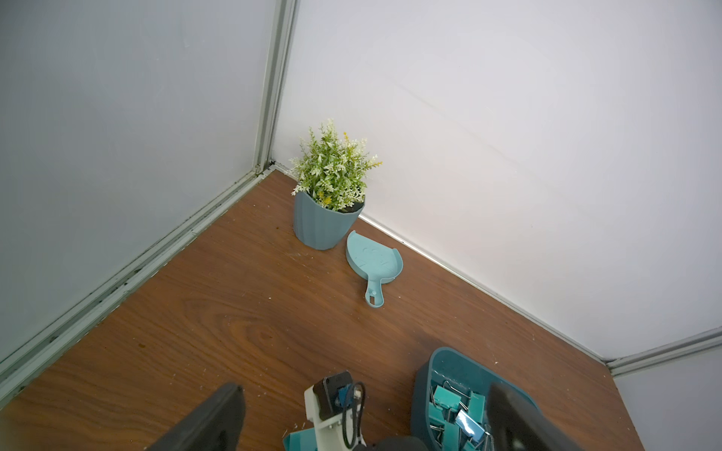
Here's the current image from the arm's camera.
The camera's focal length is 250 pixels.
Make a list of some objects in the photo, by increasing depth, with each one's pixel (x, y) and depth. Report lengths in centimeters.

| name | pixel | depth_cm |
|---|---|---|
| potted plant | [329, 192] | 43.5 |
| teal plastic bin | [466, 375] | 48.3 |
| teal plastic bin | [319, 227] | 49.0 |
| light blue dustpan | [379, 264] | 57.5 |

